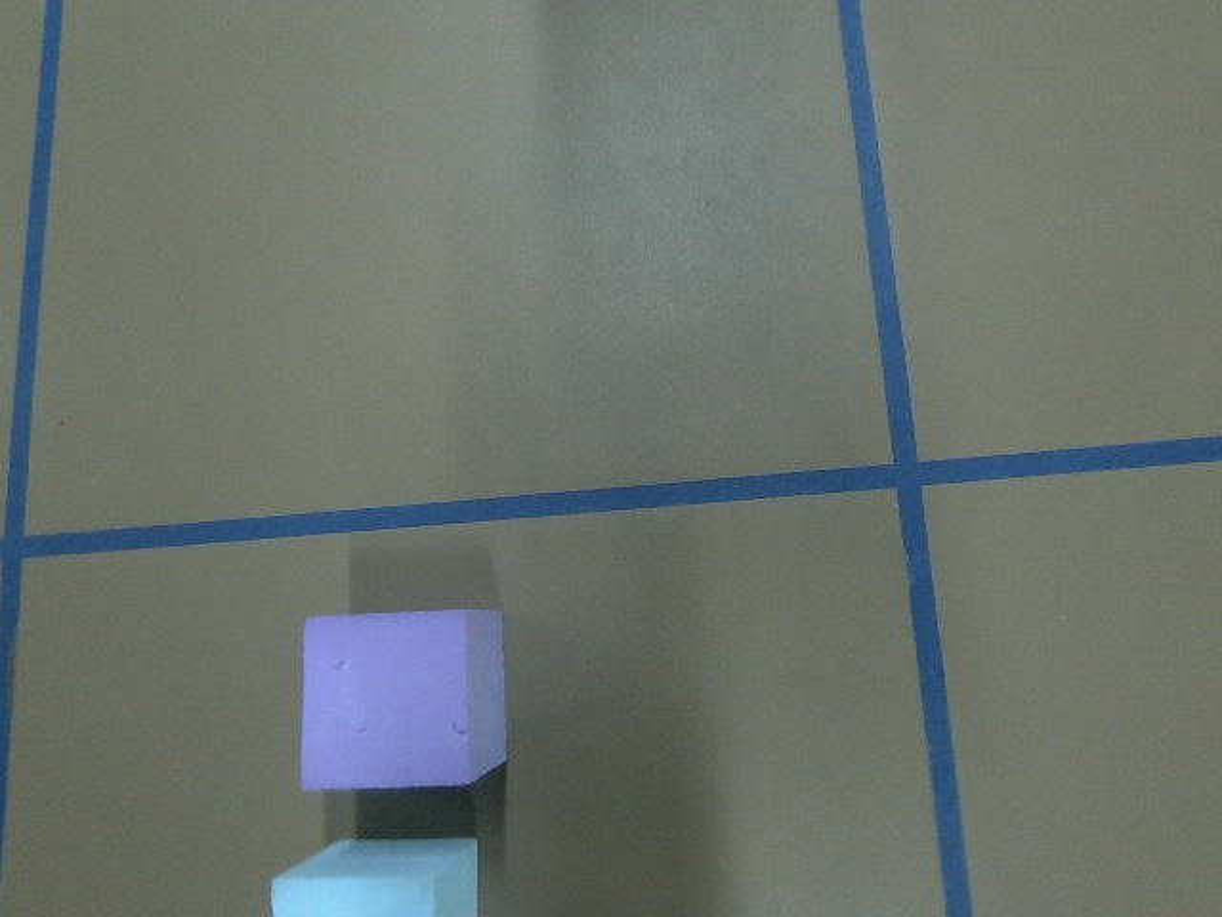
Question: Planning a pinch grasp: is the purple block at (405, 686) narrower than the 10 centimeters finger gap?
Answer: yes

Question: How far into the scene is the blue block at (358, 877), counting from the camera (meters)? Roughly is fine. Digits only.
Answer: 0.31

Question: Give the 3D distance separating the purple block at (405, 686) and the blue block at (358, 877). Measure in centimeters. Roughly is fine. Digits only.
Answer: 7

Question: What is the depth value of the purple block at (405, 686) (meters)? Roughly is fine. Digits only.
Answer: 0.31

